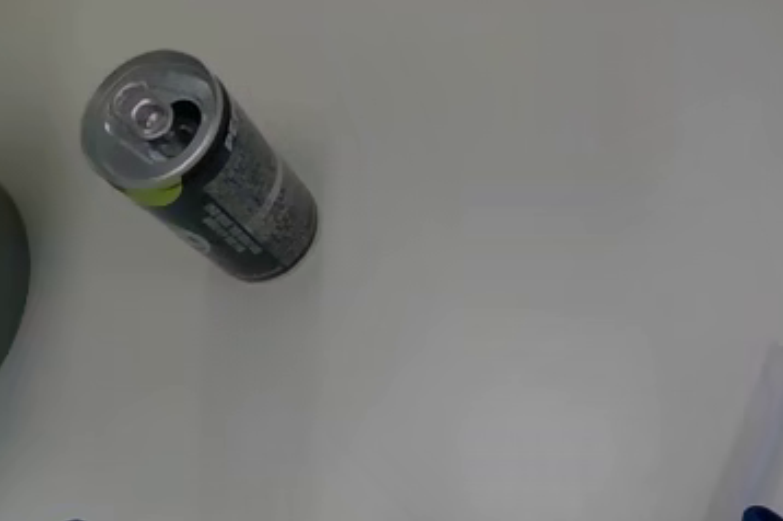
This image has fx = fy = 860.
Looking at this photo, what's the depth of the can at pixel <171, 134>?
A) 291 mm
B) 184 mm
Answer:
A
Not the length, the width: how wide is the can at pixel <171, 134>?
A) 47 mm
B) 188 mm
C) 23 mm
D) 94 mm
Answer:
A
